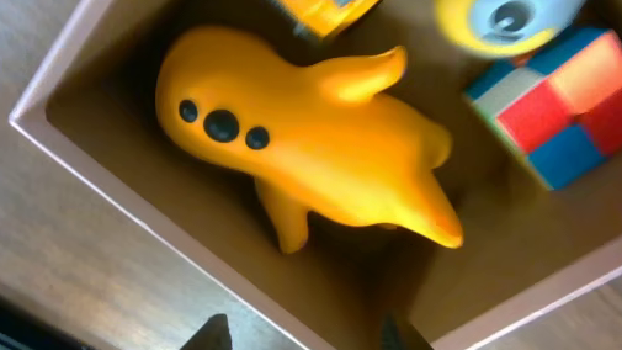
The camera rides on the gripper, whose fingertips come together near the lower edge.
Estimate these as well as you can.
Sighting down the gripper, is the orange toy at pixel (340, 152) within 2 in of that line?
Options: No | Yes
Yes

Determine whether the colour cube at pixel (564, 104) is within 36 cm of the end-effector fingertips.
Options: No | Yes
Yes

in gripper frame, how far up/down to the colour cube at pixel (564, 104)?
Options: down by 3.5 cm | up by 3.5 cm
up by 3.5 cm

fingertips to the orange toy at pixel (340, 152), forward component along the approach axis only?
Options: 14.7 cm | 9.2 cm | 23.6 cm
9.2 cm

